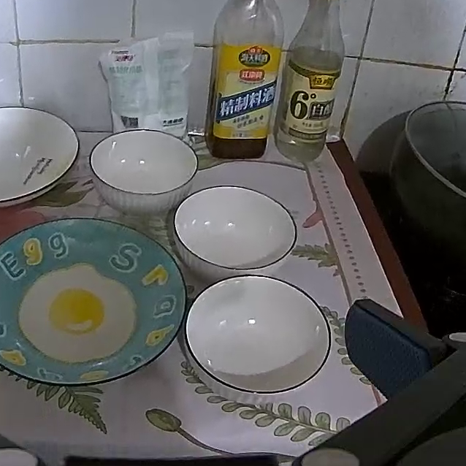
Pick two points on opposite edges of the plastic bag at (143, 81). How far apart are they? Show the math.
True span ≈ 10.5 cm
Opposite edges: (106, 78), (188, 85)
Apparent span = √((188 - 106)² + (85 - 78)²) = 82 px
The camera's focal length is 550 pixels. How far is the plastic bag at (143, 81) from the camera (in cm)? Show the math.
Distance from the camera = focal length × true span / apparent span = 550 × 10.5 / 82 = 70.4 cm
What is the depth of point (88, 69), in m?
0.705
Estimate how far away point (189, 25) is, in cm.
67.2
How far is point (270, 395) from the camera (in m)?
0.384
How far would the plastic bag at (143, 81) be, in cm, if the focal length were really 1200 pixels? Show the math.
Distance from the camera = focal length × true span / apparent span = 1200 × 10.5 / 82 = 153.7 cm
